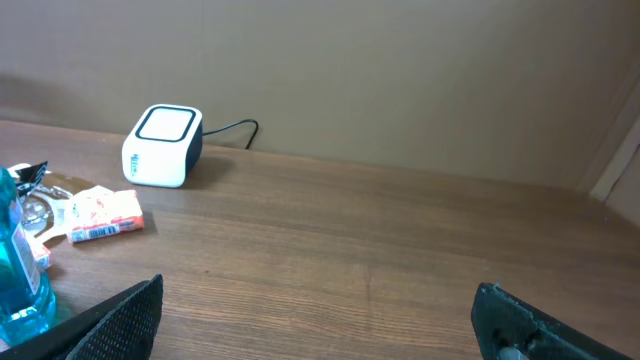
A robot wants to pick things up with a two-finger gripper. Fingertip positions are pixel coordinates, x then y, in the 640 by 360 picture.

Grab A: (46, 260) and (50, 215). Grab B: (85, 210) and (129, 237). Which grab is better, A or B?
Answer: B

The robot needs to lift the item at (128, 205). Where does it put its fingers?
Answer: [[62, 233], [149, 219]]

